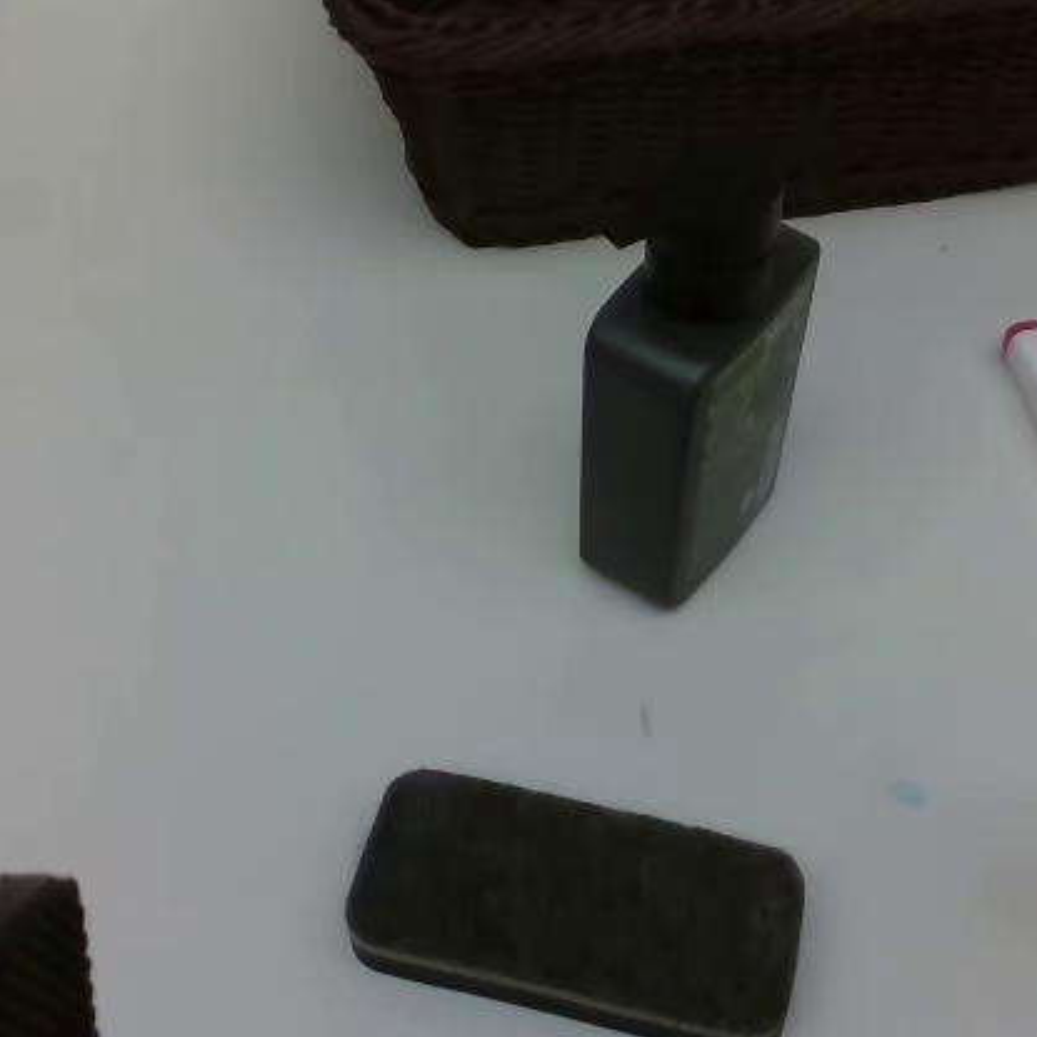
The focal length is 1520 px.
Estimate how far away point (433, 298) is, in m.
0.535
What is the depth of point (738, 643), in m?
0.442
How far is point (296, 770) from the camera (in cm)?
41.6
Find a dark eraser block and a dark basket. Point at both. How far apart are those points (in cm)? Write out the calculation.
Dark eraser block: at (558, 905), depth ≈ 37.8 cm
Dark basket: at (553, 73), depth ≈ 46.9 cm
Offset in the image plane ≈ 23.3 cm
Depth offset = 46.9 - 37.8 = 9.1 cm
Distance = sqrt(offset in the image plane^2 + depth offset^2) = sqrt(23.3^2 + 9.1^2) = 25.0 cm
